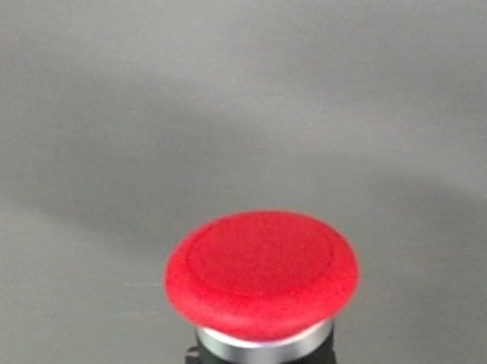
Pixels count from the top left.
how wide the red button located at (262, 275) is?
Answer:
Roughly 0.040 m.
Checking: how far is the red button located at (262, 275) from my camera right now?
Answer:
The red button located at (262, 275) sits about 0.127 m away.
